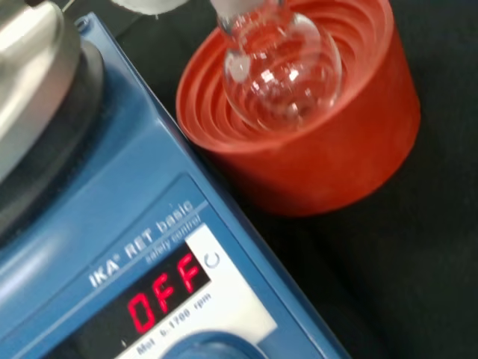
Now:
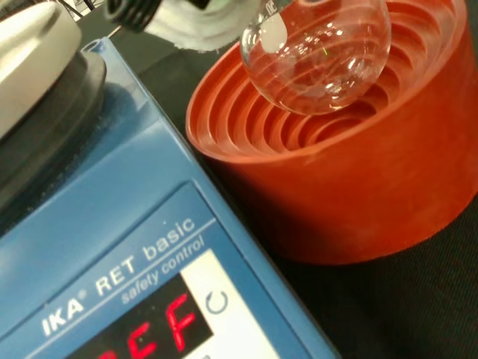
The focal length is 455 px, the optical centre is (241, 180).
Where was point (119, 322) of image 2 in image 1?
[146, 276]
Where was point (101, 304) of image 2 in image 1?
[131, 264]
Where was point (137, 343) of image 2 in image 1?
[160, 288]
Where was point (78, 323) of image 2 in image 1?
[115, 277]
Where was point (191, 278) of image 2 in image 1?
[193, 244]
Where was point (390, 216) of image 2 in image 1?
[336, 183]
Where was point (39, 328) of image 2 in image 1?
[88, 282]
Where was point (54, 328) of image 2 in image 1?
[98, 281]
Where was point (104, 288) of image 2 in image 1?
[132, 252]
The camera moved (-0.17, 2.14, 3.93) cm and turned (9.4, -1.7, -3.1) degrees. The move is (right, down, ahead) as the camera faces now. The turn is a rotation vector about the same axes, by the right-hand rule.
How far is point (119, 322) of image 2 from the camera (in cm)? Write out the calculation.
Same point in image 1: (146, 276)
Lens distortion: small
With the camera's turn undone = (146, 276) rotated by (-9.4, 1.7, 3.1) degrees = (148, 351)
Shift in x = 148 - 119 = 29 px
Pixels from centre = 148 - 241 = -93 px
Depth = (focal length × move right - pixels from centre × move ahead) / shift = (455 × (-0.17) - (-93) × 3.93) / 29 = (-77.35 - (-365.49)) / 29 = 288.14 / 29 = 9.9 cm
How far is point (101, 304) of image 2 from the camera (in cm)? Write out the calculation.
Same point in image 1: (131, 264)
Lens distortion: small
With the camera's turn undone = (131, 264) rotated by (-9.4, 1.7, 3.1) degrees = (134, 337)
Shift in x = 134 - 101 = 33 px
Pixels from centre = 134 - 241 = -107 px
Depth = (focal length × move right - pixels from centre × move ahead) / shift = (455 × (-0.17) - (-107) × 3.93) / 33 = (-77.35 - (-420.51)) / 33 = 343.16 / 33 = 10.4 cm
